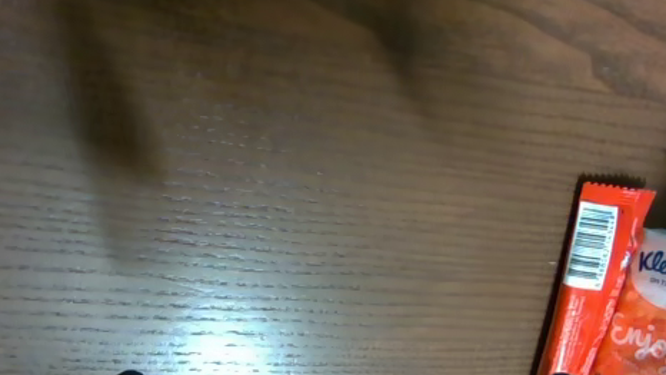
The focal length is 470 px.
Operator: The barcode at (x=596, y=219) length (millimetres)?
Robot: 33
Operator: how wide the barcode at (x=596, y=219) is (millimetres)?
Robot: 15
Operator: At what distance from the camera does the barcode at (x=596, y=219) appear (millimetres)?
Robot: 178
